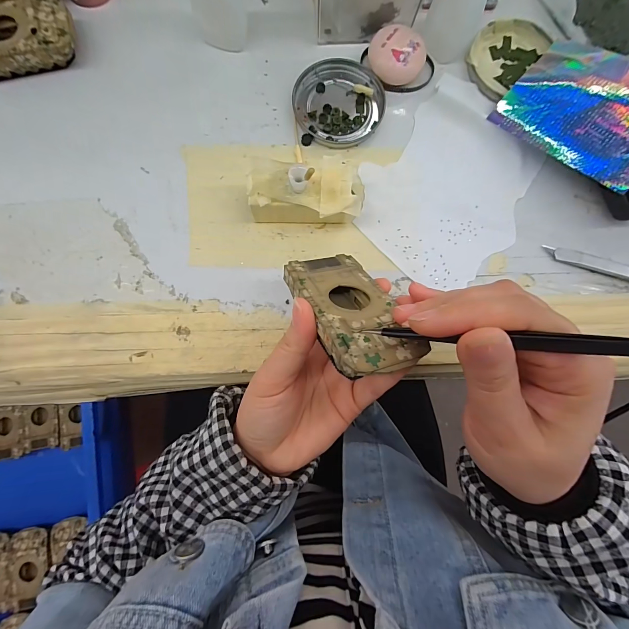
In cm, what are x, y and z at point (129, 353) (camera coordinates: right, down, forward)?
(-14.5, 3.0, 24.6)

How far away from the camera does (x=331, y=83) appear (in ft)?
0.924

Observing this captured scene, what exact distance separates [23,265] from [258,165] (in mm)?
209

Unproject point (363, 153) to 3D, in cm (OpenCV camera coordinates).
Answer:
(4.3, -14.1, 27.5)

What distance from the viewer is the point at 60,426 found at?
0.444m

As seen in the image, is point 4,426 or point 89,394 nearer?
point 89,394

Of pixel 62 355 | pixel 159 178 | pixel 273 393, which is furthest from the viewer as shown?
pixel 159 178

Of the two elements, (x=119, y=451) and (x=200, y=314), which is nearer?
(x=200, y=314)

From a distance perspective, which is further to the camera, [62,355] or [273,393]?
[62,355]

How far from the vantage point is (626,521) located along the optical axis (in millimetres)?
154

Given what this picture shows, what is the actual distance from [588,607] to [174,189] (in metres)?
0.390

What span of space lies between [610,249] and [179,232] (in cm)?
37.5

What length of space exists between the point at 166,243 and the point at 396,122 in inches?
8.91

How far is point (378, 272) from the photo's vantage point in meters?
0.266

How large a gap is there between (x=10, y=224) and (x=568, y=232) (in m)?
0.472

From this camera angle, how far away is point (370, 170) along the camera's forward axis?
0.273 meters

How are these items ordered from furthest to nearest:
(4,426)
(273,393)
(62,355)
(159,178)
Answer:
(4,426), (159,178), (62,355), (273,393)

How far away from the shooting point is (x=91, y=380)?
24.4 cm

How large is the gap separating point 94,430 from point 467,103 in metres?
0.560

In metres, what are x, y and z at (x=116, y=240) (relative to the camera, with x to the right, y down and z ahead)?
(-0.163, -0.061, 0.259)

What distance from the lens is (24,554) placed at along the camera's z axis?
1.394 ft

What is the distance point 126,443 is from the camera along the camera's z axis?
515mm

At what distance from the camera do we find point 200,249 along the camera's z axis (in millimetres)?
260
